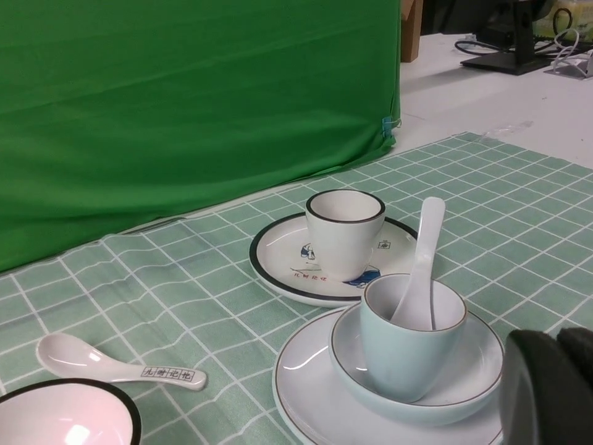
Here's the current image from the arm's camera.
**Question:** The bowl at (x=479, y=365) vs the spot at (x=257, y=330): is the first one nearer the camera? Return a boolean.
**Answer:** true

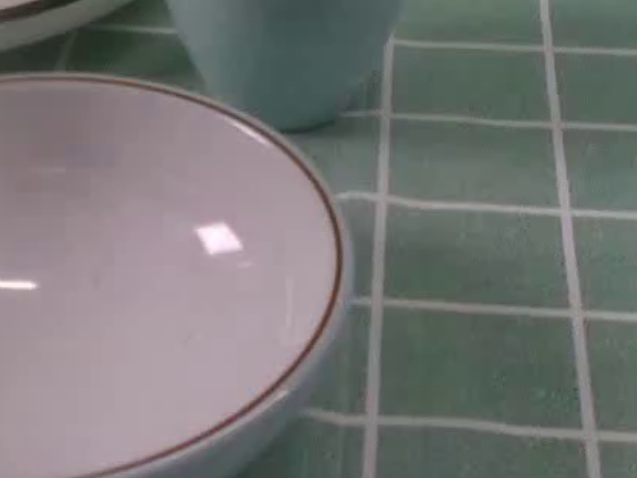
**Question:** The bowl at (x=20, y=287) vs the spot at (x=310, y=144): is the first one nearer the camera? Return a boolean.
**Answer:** true

